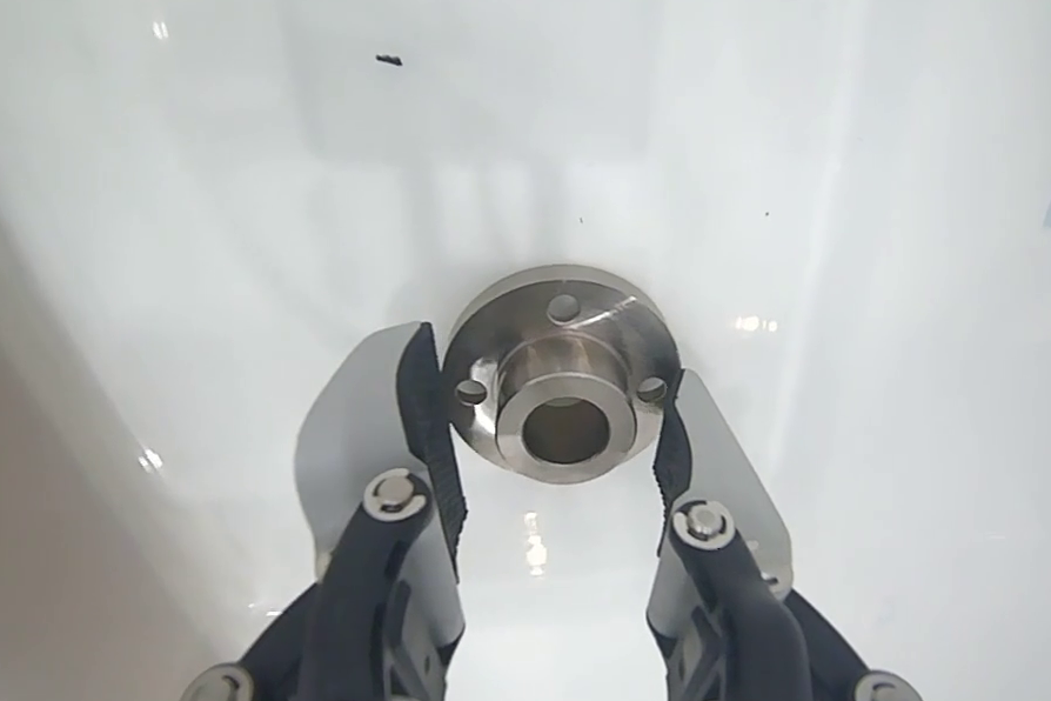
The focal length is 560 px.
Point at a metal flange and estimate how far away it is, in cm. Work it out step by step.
Pixel: (560, 369)
Edge pixels: (523, 476), (593, 270)
Span in pixels = √((593 − 523)² + (476 − 270)²) = 218 px
Real span ≈ 4.9 cm
Depth = focal length × real span ÷ span in pixels = 560 × 4.9 ÷ 218 = 12.6 cm
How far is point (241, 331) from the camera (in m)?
0.128
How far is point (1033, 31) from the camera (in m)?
0.101
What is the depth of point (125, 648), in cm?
15.0
